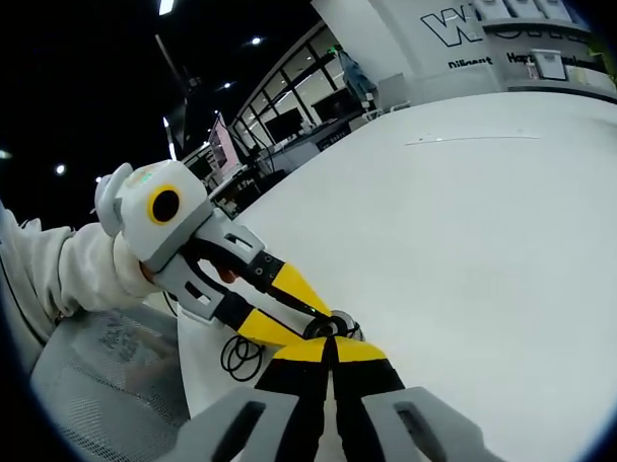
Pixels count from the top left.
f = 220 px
Q: At what distance from the camera does point (180, 330) appear? (Unit: cm)
A: About 28.7cm from the camera.
Q: Would you say point (201, 201) or point (464, 146) is farther from the camera?
A: Point (464, 146) is farther.
Q: how far is point (474, 274) from point (464, 146) in real life
(Unit: cm)
A: My estimate is 27.2cm.
Q: Judging by depth only, is point (474, 274) nearer to the viewer than point (288, 76)? (Y/N)
A: Y
Q: Which sits in front relative to the camera, point (447, 134) or point (346, 254)?
A: The nearer one is point (346, 254).
